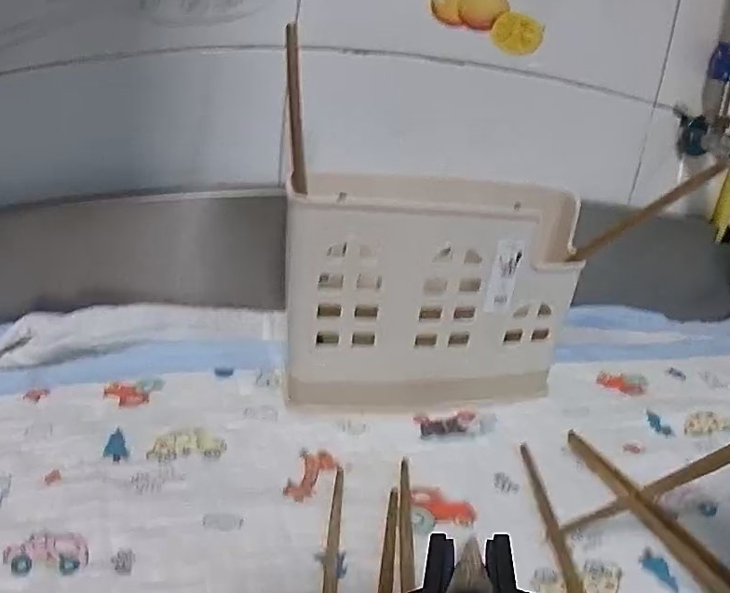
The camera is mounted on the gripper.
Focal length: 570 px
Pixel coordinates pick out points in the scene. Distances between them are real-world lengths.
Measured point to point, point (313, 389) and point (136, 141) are 23.7 centimetres apart.
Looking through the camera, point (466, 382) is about 38.0 centimetres away.
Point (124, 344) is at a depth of 41.0 centimetres.
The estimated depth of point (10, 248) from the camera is 38.9 centimetres.
